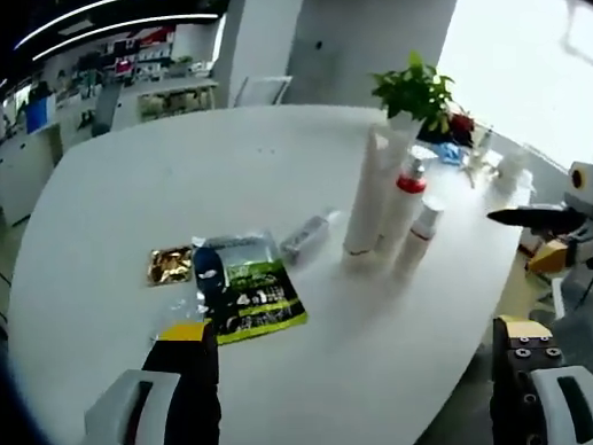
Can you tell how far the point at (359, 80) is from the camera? 2336 millimeters
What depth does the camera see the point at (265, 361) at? 209 millimeters
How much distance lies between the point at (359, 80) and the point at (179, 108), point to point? 2911 millimeters
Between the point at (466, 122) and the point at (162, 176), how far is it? 1461 millimeters
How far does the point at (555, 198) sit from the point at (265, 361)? 2322 millimeters
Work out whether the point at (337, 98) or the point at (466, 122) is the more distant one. the point at (337, 98)
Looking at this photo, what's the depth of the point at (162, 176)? 472 millimeters
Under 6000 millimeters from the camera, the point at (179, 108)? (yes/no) yes
